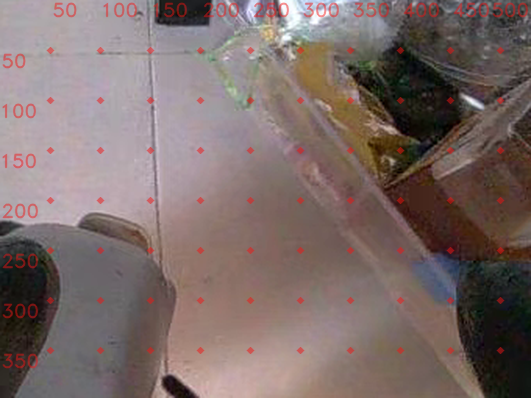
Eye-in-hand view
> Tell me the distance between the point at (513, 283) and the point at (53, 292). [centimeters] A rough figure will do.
about 7 cm
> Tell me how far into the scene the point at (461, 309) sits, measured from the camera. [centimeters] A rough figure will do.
about 11 cm
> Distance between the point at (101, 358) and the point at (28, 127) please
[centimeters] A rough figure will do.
about 48 cm
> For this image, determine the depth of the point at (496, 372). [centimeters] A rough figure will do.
about 9 cm
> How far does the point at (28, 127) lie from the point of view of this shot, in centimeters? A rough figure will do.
about 57 cm
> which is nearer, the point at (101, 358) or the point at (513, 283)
the point at (513, 283)
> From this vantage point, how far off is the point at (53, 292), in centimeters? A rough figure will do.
about 10 cm
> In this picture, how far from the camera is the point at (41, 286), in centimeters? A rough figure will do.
about 10 cm
